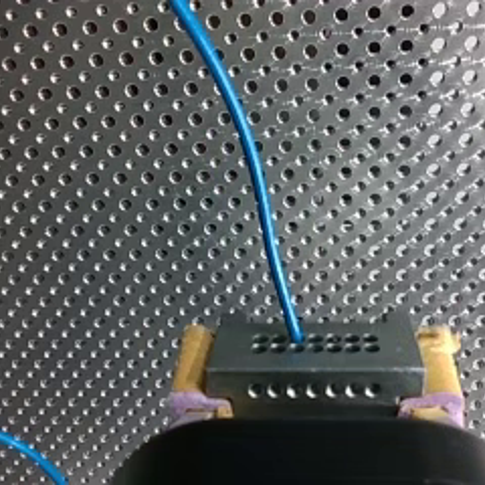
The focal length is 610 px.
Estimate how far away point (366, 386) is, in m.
0.112
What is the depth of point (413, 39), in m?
0.378
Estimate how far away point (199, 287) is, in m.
0.468
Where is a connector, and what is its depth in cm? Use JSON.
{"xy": [312, 366], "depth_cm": 11.1}
